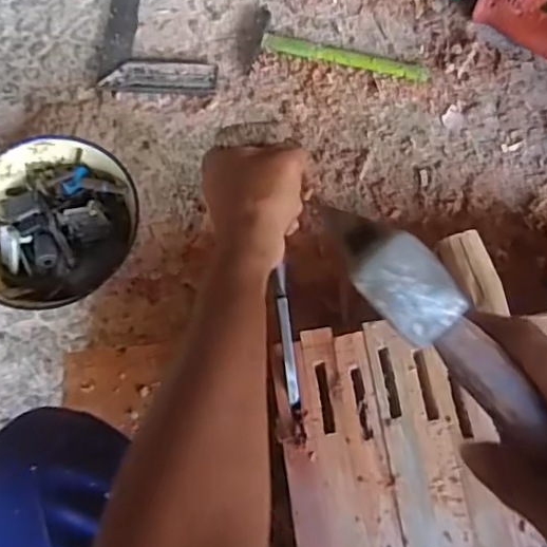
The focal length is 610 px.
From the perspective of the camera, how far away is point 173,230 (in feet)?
2.380

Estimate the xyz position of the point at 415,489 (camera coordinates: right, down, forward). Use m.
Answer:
(0.117, 0.169, 0.532)

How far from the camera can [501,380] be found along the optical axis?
278mm

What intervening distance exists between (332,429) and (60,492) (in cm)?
23.2

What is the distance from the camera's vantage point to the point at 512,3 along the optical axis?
28.25 inches

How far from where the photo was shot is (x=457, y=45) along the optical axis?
2.467 feet

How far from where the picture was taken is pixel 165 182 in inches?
28.92

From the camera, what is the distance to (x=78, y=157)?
0.671 meters

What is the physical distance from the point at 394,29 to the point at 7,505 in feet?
2.234

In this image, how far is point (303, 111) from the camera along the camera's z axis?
2.465 feet

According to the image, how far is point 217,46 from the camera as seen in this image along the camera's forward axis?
77.4 cm

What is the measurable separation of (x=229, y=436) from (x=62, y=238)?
398 millimetres

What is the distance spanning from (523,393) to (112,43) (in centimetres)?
68.5

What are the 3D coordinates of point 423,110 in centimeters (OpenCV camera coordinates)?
(19.2, -21.2, 74.5)

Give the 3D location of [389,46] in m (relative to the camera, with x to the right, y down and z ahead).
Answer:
(0.154, -0.305, 0.766)

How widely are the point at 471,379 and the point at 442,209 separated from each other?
479mm

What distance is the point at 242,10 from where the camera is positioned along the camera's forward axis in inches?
30.90
